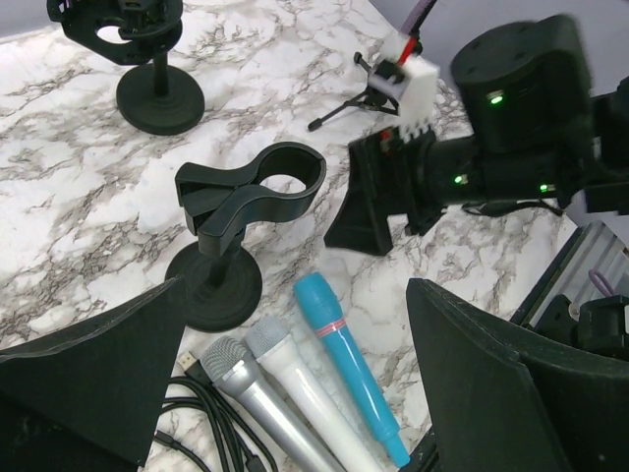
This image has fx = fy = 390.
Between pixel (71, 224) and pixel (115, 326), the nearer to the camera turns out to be pixel (115, 326).
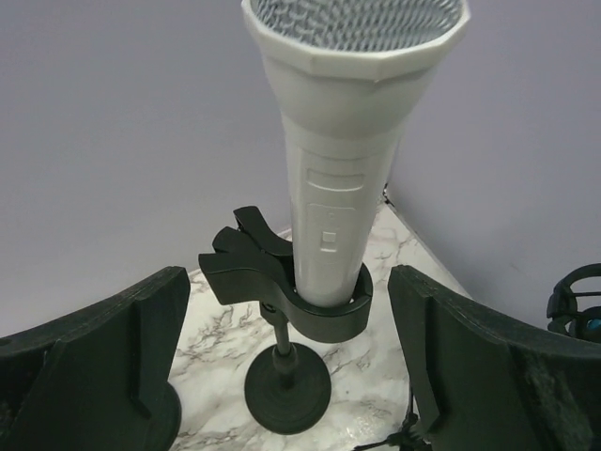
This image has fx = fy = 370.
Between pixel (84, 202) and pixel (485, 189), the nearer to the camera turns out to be pixel (84, 202).
